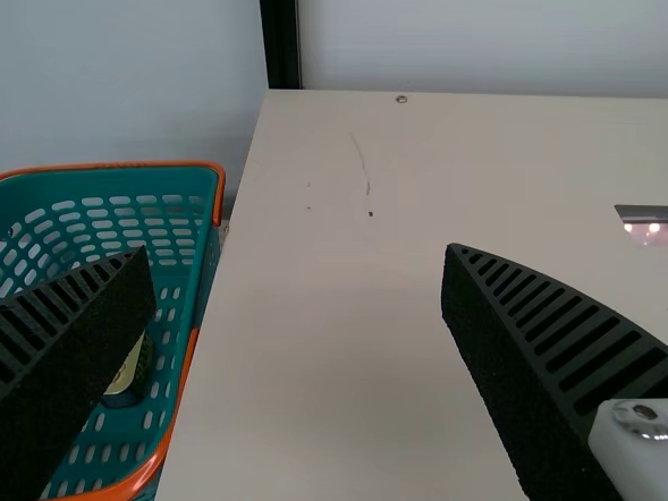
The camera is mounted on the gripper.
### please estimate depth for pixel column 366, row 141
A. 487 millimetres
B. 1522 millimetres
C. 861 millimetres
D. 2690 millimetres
A

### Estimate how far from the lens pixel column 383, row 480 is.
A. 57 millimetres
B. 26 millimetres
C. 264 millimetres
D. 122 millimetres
C

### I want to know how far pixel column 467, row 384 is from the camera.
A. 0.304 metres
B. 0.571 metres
A

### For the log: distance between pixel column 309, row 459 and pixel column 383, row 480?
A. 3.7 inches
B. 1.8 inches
B

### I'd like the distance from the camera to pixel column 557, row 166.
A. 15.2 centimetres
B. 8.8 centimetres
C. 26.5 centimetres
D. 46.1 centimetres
D

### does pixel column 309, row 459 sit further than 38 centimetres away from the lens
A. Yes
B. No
B

